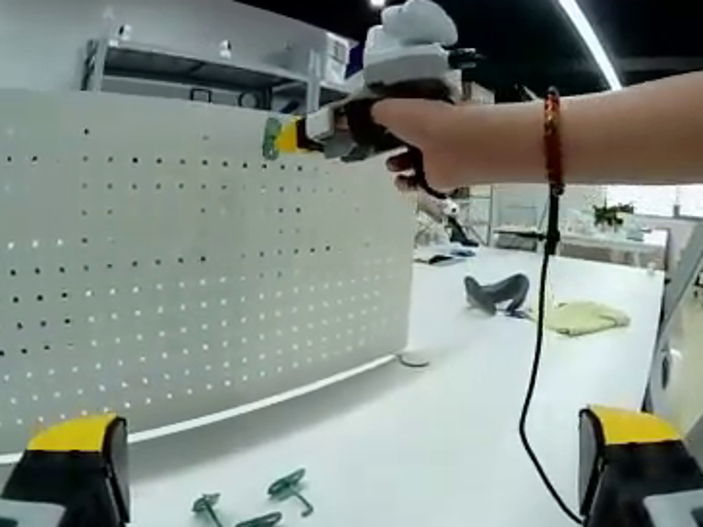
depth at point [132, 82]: 89.9 inches
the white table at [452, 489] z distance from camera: 14.1 inches
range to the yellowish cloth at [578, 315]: 34.7 inches
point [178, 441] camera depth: 16.0 inches
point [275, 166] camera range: 18.4 inches
